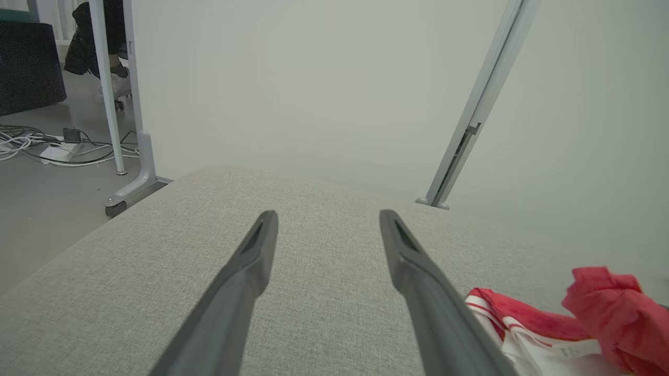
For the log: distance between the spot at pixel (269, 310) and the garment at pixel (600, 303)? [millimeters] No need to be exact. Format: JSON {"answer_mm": 240}
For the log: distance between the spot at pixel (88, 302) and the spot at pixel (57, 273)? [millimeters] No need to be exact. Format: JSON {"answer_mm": 53}
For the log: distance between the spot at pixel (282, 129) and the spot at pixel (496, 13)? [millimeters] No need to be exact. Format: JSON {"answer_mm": 628}
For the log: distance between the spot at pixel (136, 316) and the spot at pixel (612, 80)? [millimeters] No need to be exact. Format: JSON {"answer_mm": 1033}
